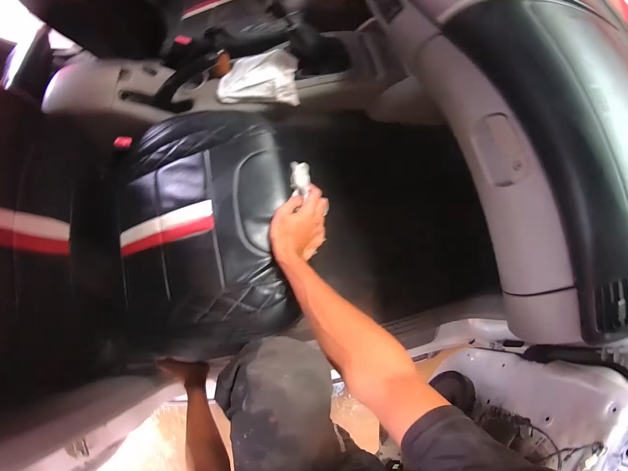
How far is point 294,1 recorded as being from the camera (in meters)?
0.656

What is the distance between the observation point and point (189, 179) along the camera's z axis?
535 millimetres

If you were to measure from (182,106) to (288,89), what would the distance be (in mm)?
253

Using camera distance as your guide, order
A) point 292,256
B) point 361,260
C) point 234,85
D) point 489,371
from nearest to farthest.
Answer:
point 292,256, point 489,371, point 234,85, point 361,260

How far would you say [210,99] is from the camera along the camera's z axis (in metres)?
0.634

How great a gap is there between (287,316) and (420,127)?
64.3cm

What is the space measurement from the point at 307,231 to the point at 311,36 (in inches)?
15.90

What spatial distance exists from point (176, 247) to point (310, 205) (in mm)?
264

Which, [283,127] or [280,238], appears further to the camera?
[283,127]

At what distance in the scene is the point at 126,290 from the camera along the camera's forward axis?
1.684 feet

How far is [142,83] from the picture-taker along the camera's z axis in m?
0.512

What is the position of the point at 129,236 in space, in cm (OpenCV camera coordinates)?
(-38.5, 0.1, 53.2)

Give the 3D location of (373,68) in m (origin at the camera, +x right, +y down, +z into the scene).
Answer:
(0.138, -0.390, 0.601)

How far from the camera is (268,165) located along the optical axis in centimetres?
54.9

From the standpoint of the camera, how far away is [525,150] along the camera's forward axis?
0.960 ft

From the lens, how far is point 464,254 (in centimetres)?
96.0

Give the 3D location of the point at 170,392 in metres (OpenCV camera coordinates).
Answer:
(-0.340, 0.367, 0.564)

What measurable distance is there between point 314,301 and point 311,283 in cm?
3.3

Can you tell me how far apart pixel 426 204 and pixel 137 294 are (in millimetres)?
833

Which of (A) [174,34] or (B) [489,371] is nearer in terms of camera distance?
(B) [489,371]

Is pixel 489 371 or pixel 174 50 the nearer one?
pixel 489 371

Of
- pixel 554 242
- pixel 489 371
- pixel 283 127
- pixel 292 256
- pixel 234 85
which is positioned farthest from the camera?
pixel 283 127

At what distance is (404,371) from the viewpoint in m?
0.267
